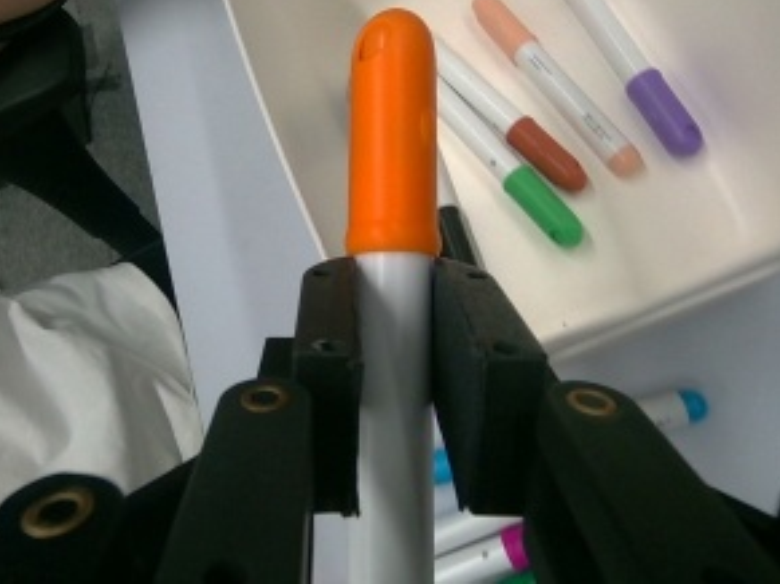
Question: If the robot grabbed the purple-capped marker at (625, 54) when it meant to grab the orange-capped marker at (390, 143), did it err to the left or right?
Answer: Right.

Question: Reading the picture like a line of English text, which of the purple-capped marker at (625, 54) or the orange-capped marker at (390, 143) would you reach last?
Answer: The purple-capped marker.

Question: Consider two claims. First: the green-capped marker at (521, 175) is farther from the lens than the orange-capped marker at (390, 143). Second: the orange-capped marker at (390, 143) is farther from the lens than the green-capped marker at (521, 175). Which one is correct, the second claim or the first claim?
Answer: The first claim.

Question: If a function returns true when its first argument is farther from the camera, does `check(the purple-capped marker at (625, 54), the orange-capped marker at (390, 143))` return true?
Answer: Yes.

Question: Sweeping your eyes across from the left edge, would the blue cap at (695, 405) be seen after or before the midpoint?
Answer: After.

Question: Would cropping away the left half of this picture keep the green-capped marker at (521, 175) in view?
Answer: Yes.

